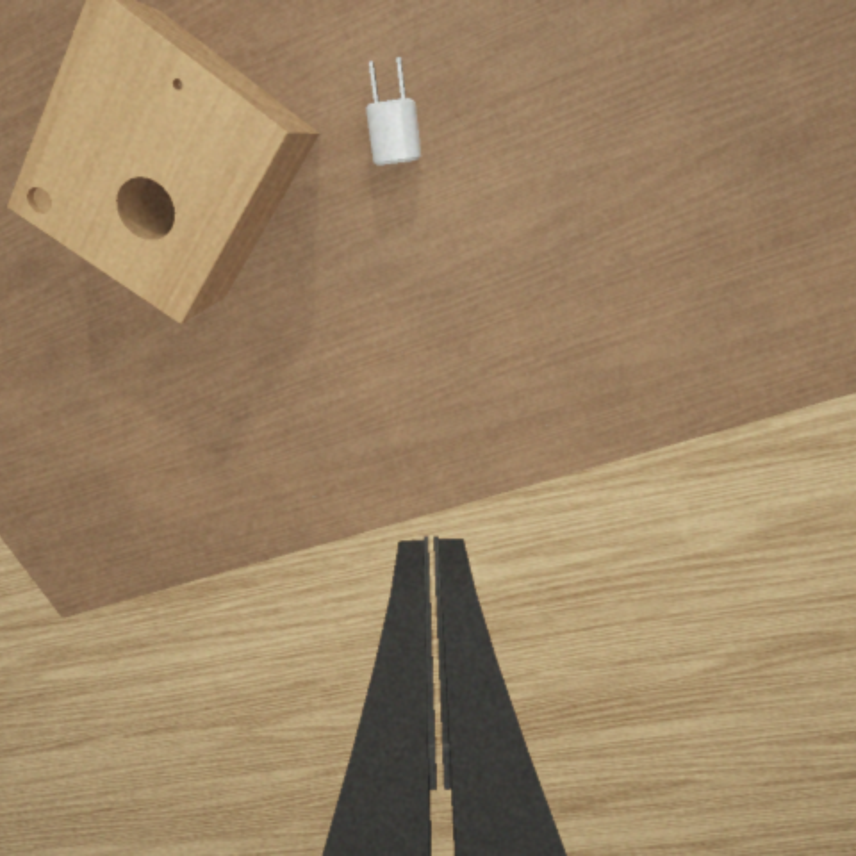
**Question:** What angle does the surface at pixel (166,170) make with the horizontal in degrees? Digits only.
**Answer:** 0

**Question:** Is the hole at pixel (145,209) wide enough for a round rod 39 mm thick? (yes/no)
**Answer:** No.

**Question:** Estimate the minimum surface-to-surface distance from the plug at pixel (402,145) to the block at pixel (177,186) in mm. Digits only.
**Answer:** 27

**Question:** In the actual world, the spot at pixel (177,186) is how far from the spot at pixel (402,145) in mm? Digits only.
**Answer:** 102

